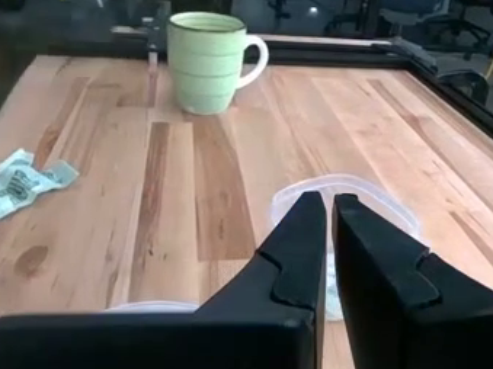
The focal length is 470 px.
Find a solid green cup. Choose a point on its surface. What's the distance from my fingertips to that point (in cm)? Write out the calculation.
Where the fingertips would meet: at (335, 211), depth ≈ 10.9 cm
Solid green cup: at (211, 39), depth ≈ 50.3 cm
Ahead = object depth − fingertip depth = 50.3 − 10.9 = 39.4 cm
Right of the fingertips ≈ -9.5 cm
Down from the fingertips ≈ -11.7 cm
Straight-line distance = √(ahead² + right² + down²) = √(39.4² + (-9.5)² + (-11.7)²) = 42.2 cm
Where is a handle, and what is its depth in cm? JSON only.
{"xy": [253, 41], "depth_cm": 57.3}
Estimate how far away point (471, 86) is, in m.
0.712
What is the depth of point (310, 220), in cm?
8.8
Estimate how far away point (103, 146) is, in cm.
46.2
